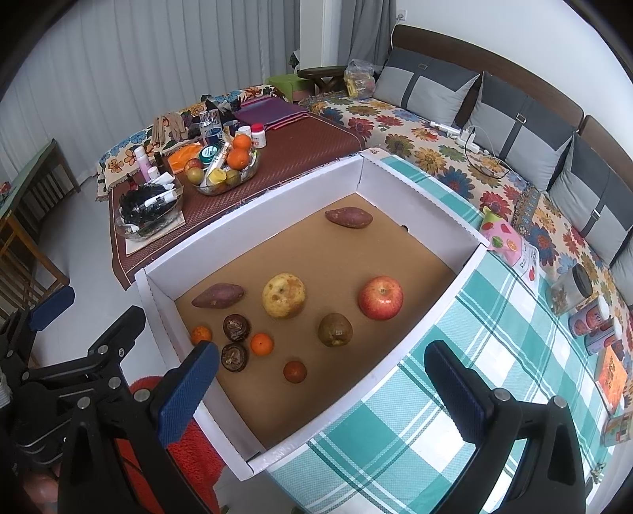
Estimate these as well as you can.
Which would survive longer if the image were gradually cropped from the right: the yellow apple at pixel [284, 291] or the red apple at pixel [381, 297]?
1. the red apple
2. the yellow apple
Answer: 2
If a printer prints this photo starting from its bottom edge, which of the red apple at pixel [381, 297] or the sweet potato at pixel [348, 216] gets printed first?
1. the red apple
2. the sweet potato
Answer: 1
Seen from the camera, is the motion left or right when the hand shifts sideways from where the yellow apple at pixel [284, 291] is to where the red apple at pixel [381, 297] is?
1. left
2. right
Answer: 2
